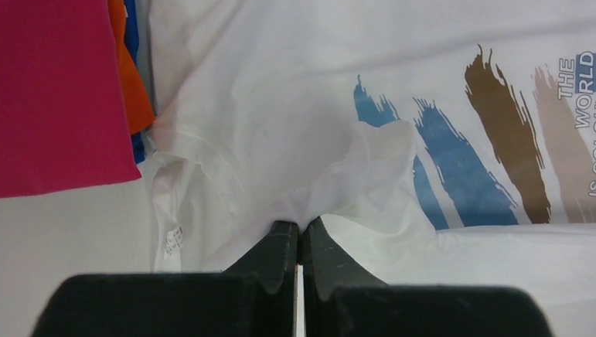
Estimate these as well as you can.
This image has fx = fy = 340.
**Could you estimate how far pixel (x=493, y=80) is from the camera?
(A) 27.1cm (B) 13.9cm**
A

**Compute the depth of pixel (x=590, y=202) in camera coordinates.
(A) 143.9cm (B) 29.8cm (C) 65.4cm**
B

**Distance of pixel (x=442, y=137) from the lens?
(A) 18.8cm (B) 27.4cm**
B

